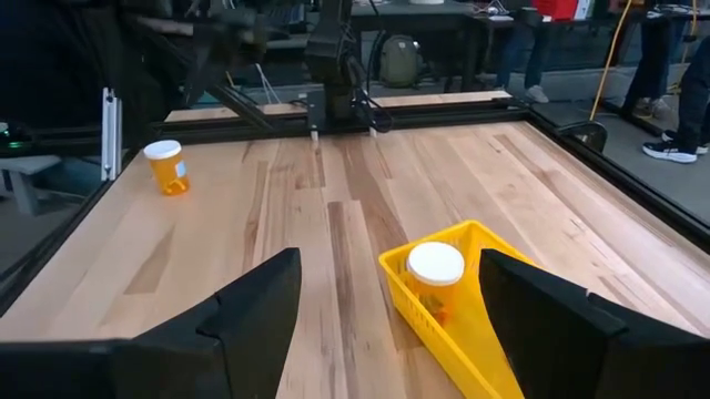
3D dist the spot at pixel (7, 211) to the spot at pixel (308, 285): 146.0 cm
camera range to the spot at pixel (391, 351): 30.2 cm
sensor-to-spot at pixel (7, 211) distance: 123.4 cm
camera-to-spot at pixel (200, 180) distance: 54.2 cm
closer: the spot at pixel (308, 285) or the spot at pixel (548, 83): the spot at pixel (308, 285)
viewer distance to the spot at pixel (270, 131): 65.5 cm
camera depth of the spot at pixel (158, 133): 65.6 cm
est. distance the spot at pixel (200, 180) to the spot at pixel (548, 83): 354.0 cm
